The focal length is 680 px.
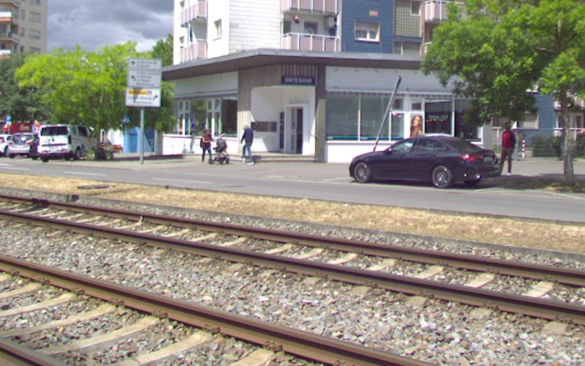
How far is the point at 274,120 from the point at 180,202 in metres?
19.6

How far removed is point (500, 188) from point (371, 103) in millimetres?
12906

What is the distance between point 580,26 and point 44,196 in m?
14.2

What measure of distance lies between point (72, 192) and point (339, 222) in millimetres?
8833

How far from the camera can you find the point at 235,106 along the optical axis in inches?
1644

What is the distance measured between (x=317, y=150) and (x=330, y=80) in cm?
323

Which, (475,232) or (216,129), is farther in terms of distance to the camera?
(216,129)

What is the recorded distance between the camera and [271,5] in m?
42.3

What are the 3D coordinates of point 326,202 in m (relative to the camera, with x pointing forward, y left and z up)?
(15.04, -0.74, -0.40)

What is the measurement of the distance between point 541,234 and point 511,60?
340 inches

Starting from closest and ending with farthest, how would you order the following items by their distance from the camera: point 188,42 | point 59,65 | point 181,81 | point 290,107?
point 290,107 < point 59,65 < point 181,81 < point 188,42

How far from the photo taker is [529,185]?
20.1 metres

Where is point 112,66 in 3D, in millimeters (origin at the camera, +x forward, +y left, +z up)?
(37050, 9980, 6305)

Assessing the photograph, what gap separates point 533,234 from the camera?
974cm

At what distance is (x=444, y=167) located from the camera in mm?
19243

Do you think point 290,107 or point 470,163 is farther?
point 290,107

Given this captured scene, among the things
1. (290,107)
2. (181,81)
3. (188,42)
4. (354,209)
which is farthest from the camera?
(188,42)

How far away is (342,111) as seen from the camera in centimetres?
3141

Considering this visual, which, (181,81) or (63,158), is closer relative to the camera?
(63,158)

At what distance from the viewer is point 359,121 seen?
103 ft

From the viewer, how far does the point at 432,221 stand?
11.1 meters

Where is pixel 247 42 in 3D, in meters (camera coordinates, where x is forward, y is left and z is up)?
(41.80, 2.81, 8.57)

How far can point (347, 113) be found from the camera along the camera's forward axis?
31406 mm
